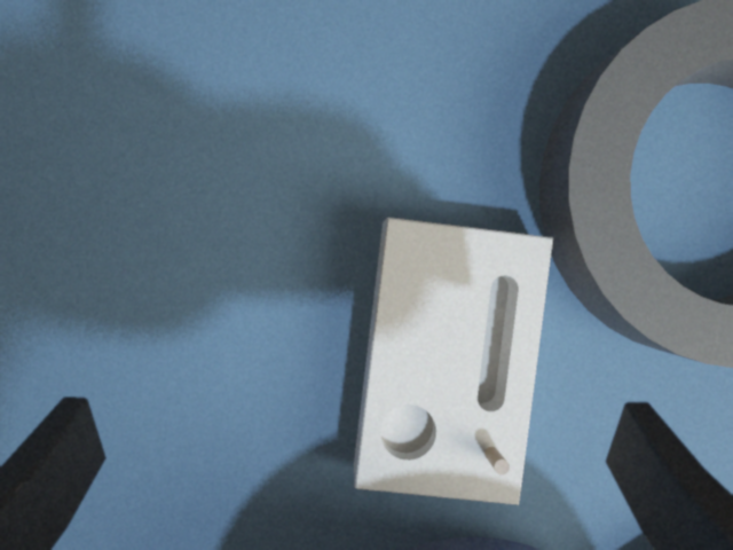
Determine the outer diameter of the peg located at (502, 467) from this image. 0.2 inches
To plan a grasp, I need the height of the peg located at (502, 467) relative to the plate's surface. 0.4 inches
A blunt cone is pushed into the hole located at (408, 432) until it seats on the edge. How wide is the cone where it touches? 0.7 inches
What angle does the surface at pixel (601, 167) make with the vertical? 90°
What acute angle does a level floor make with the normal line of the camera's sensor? 87°
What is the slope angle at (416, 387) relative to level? 0°
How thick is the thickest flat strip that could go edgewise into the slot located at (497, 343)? 0.3 inches
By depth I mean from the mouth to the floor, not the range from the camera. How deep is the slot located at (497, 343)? 0.4 inches
